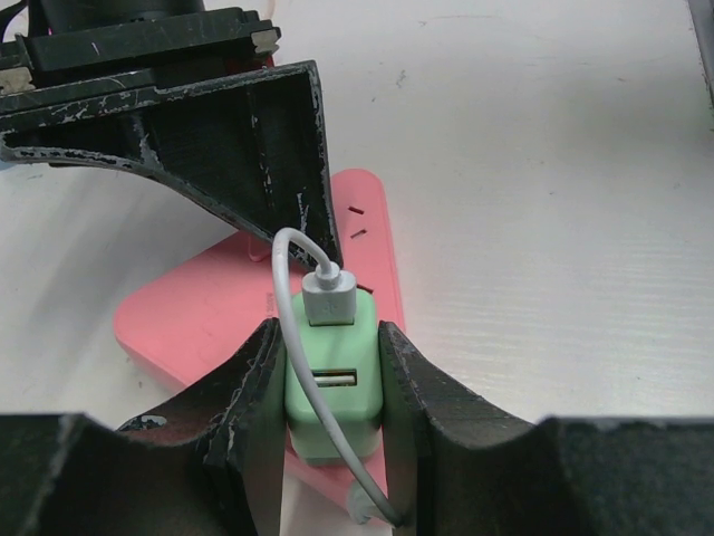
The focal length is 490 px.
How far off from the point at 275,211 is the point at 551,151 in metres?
0.165

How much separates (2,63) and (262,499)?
0.151 metres

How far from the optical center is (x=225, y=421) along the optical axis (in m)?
0.073

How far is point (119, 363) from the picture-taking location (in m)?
0.238

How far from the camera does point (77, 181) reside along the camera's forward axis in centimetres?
32.8

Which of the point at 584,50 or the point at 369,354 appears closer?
the point at 369,354

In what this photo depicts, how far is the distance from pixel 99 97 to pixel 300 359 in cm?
10.7

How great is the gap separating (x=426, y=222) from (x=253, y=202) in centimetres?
10.5

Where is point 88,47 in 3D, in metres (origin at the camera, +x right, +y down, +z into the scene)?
(-0.084, -0.069, 0.149)

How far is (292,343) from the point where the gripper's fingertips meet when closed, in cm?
4.5

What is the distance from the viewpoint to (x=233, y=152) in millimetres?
172

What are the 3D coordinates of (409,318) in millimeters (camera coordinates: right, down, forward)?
(24, 23, 224)

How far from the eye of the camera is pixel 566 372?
0.652ft

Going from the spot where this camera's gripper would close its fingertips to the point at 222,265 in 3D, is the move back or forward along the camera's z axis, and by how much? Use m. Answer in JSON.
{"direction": "forward", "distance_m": 0.060}

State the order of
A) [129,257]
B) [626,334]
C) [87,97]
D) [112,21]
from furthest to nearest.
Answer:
[129,257] → [626,334] → [112,21] → [87,97]

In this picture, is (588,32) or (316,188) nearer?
(316,188)

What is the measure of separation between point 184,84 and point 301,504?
162 millimetres

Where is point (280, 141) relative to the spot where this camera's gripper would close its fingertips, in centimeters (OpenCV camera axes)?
(-2.2, -6.6, 2.7)

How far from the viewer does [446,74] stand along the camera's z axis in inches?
12.58

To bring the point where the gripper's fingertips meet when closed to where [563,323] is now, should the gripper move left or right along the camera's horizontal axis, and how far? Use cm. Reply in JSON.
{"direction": "right", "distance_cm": 9.5}

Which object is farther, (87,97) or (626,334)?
(626,334)

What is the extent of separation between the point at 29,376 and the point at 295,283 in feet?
0.515

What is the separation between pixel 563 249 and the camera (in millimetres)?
231

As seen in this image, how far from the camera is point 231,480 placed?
6.2 centimetres

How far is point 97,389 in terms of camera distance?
231 millimetres

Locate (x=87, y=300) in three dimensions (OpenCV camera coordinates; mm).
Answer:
(-151, 18, 265)

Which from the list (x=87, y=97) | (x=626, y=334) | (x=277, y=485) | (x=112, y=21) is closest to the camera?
(x=277, y=485)
